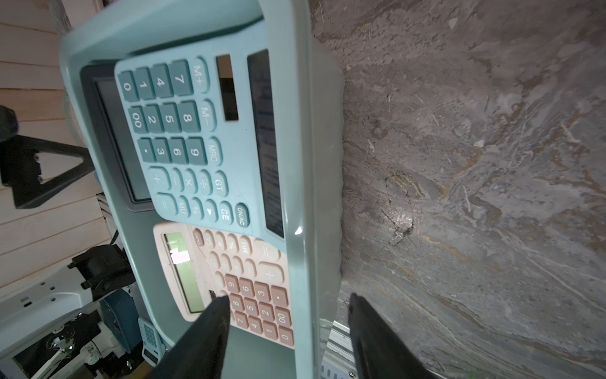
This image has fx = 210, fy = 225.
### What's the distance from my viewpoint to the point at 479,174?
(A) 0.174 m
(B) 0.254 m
A

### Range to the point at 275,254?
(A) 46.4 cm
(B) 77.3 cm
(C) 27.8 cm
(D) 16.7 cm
D

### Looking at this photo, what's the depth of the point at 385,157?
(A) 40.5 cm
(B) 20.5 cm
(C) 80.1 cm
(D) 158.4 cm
B

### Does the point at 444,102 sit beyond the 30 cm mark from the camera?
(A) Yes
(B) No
B

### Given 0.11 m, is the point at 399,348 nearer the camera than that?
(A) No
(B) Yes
B

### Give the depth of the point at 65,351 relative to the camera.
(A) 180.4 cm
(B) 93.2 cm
B

